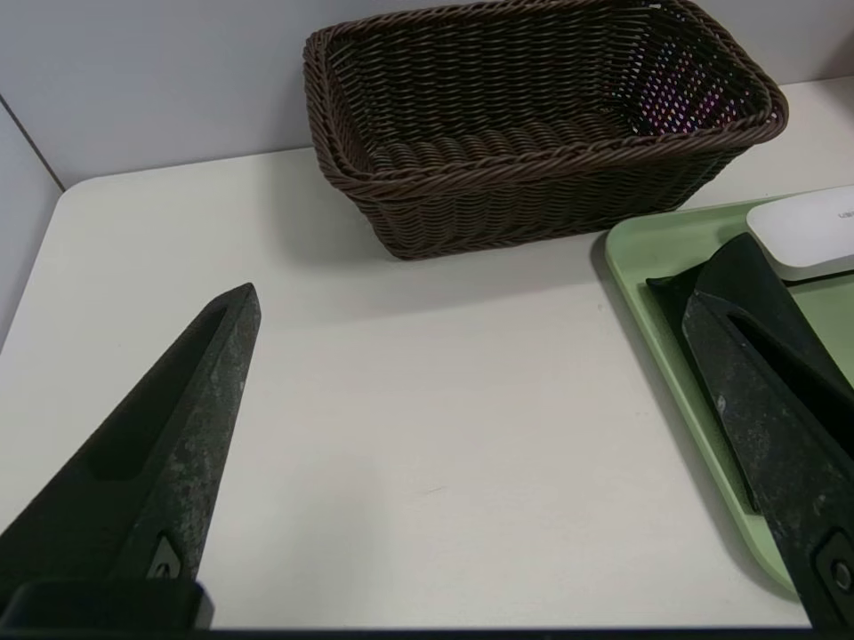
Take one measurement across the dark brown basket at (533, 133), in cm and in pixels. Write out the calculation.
True span ≈ 29.7 cm
Edges: (314, 150), (774, 81)
Apparent span = √((774 - 314)² + (150 - 81)²) = 465 px
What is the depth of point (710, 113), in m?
0.409
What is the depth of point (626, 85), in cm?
49.0
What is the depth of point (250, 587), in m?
0.288
